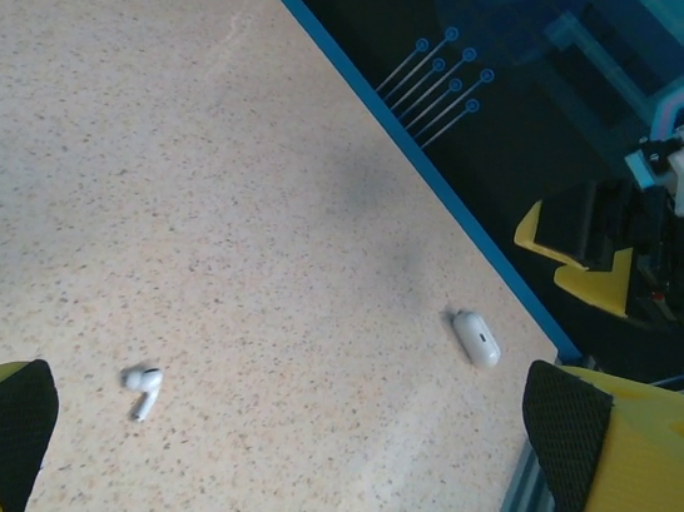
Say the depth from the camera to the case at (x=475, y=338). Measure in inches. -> 19.9
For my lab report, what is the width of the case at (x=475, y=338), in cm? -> 3.2
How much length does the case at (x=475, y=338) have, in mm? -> 64
